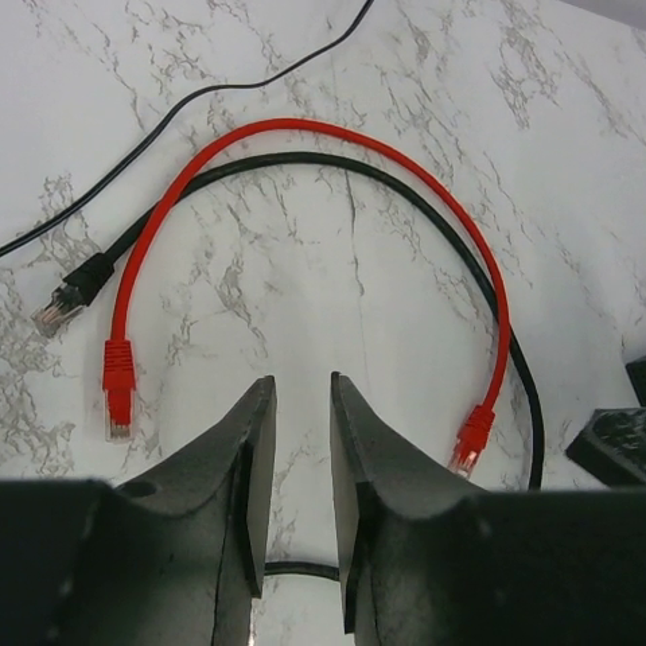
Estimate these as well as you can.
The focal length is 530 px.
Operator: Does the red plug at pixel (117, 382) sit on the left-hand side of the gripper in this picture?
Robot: Yep
